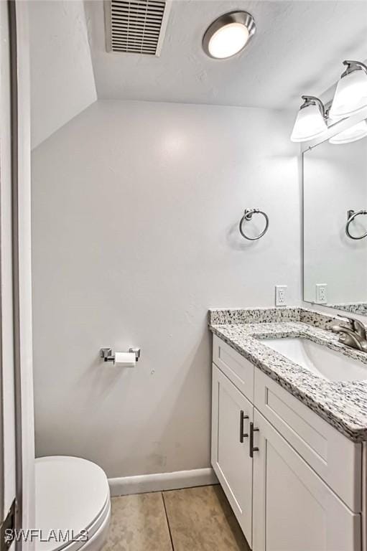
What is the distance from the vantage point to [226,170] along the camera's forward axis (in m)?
1.91

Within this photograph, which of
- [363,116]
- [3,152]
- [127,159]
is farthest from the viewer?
[127,159]

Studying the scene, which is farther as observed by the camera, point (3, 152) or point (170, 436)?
point (170, 436)

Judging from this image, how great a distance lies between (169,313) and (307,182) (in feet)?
3.62

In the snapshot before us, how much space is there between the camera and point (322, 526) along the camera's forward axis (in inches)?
35.3

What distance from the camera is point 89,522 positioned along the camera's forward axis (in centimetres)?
116

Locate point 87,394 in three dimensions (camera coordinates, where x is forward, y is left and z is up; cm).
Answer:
(182, 52, -65)

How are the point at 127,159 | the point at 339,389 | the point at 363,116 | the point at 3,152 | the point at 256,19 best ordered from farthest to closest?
the point at 127,159
the point at 363,116
the point at 256,19
the point at 339,389
the point at 3,152

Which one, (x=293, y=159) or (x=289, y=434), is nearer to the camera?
(x=289, y=434)

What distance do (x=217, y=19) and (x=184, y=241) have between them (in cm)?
100

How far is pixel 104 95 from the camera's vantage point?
1740 millimetres

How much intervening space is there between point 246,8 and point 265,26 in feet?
0.41

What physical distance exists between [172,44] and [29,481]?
1.52m

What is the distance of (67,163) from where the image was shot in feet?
5.75

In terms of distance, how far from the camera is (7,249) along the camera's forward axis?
0.45m

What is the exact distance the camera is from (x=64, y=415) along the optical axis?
5.93 ft

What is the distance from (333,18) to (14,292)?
1.45 meters

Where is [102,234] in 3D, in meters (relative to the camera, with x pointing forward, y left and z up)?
(1.80, 0.44, 0.22)

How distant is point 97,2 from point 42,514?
1769 mm

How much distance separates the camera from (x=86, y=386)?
5.97 feet

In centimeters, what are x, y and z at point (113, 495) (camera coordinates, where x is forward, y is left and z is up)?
(184, 39, -121)

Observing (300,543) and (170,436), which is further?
(170,436)

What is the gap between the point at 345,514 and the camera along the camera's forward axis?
798mm
